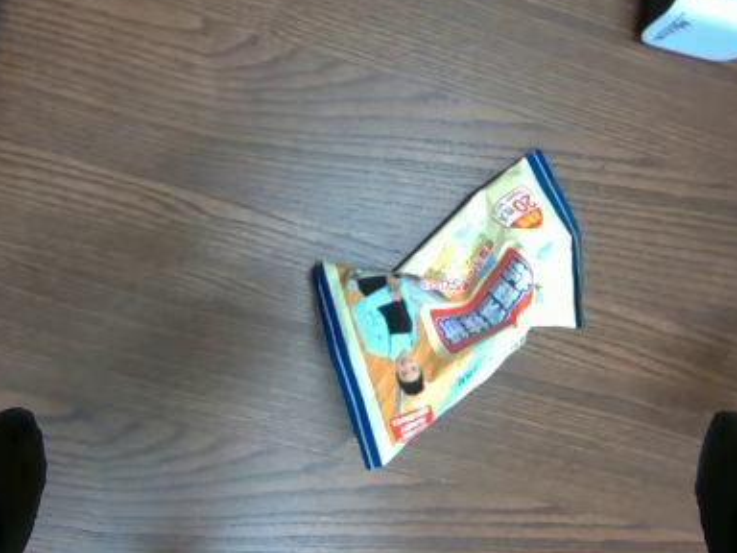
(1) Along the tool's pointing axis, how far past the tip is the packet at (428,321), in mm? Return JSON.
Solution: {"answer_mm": 275}
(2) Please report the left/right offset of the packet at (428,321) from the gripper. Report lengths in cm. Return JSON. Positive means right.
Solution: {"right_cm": 4.5}
